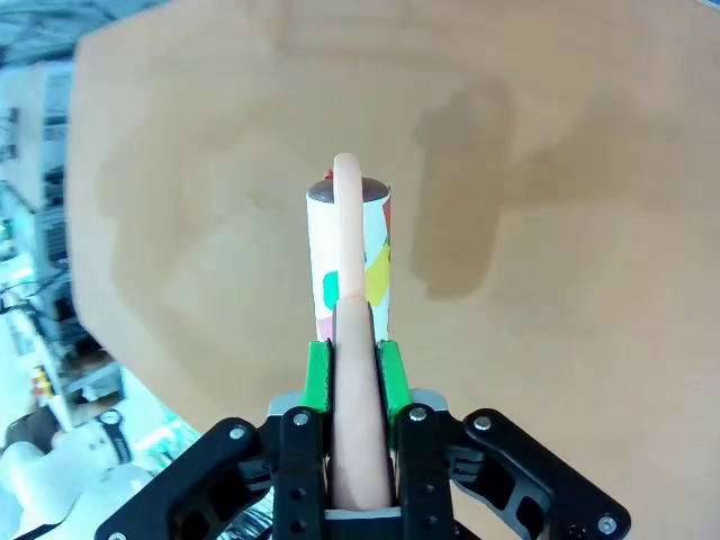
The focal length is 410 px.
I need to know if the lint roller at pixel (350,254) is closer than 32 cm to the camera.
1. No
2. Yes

2.

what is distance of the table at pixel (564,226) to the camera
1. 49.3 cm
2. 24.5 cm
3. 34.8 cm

2.

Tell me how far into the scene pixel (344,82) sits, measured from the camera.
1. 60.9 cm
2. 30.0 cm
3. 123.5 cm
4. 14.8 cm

2.

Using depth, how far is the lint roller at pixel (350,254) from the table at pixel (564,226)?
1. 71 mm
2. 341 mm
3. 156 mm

3.

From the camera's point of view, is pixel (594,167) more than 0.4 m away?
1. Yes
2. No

2.

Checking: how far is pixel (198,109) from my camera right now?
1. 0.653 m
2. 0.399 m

2.

